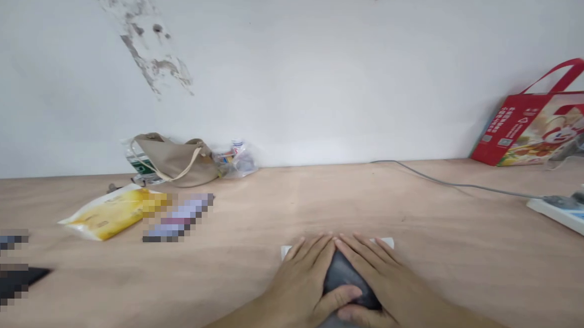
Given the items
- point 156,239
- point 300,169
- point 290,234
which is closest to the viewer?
point 290,234

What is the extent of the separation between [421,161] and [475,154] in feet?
0.613

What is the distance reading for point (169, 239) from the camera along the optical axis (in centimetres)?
35.8

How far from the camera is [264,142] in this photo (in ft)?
1.998

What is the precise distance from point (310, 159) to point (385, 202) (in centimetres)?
32.7

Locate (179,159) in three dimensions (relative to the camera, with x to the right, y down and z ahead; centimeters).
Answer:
(-32.1, -1.6, 48.5)

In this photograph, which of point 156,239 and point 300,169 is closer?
point 156,239

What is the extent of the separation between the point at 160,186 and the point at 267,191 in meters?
0.409

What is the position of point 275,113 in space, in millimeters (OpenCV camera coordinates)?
(-58, -245, 579)

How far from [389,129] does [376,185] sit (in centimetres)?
30.4

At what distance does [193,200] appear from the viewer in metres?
0.454

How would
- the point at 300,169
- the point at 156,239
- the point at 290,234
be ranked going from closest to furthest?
the point at 290,234 < the point at 156,239 < the point at 300,169

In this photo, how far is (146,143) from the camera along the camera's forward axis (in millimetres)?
479

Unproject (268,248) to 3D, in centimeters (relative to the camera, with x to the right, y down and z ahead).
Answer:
(-4.1, 20.5, 29.7)

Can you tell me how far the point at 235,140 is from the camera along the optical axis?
0.564m

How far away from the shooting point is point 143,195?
0.449 metres

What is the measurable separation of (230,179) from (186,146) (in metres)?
0.190

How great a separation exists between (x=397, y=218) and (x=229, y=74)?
732 millimetres

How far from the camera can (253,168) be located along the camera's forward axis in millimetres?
609

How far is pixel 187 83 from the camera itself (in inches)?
20.26

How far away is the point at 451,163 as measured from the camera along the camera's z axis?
0.509m
